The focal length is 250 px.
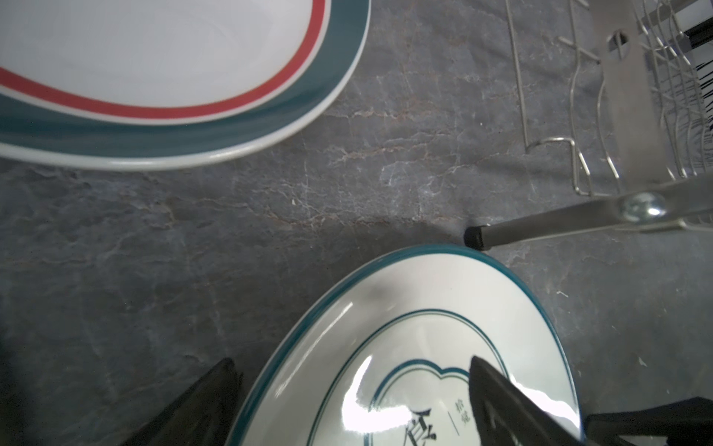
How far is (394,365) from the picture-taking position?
0.385 ft

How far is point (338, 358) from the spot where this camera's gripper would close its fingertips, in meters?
0.009

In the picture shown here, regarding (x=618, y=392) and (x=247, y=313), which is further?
(x=618, y=392)

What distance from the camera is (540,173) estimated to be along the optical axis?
210 mm

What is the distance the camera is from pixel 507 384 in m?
0.077

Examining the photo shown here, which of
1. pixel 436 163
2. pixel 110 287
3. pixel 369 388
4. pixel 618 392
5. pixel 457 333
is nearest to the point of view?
pixel 110 287

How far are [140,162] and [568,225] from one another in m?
0.166

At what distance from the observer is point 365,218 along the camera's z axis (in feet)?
0.442

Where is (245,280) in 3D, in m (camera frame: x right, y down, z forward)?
(-0.047, 0.021, 0.106)

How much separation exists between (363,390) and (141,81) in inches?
5.77

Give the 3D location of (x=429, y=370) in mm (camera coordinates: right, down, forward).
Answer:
(38, 68, 127)

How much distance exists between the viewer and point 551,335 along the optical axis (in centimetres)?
14.7

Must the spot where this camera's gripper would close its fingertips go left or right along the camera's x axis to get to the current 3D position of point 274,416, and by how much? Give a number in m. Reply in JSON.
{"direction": "left", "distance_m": 0.028}

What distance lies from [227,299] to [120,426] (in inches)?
1.89

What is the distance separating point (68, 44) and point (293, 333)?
12.4 centimetres

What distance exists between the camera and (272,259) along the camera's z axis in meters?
0.112

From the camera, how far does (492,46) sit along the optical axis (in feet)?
0.678

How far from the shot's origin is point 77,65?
87 millimetres

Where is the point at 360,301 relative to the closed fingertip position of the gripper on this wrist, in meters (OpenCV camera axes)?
(0.003, -0.022, 0.009)

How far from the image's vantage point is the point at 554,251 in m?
0.203

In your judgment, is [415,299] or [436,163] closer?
[415,299]

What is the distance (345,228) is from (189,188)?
2.75 inches

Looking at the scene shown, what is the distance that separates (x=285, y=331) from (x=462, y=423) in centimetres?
10.6

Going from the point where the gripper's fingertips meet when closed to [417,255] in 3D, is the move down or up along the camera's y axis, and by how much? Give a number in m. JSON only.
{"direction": "up", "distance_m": 0.038}

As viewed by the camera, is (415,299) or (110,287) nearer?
(110,287)

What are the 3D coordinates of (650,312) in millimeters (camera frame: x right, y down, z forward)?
(309, 84, 260)

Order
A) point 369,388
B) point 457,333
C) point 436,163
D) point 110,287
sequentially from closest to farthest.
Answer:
point 110,287 → point 369,388 → point 457,333 → point 436,163
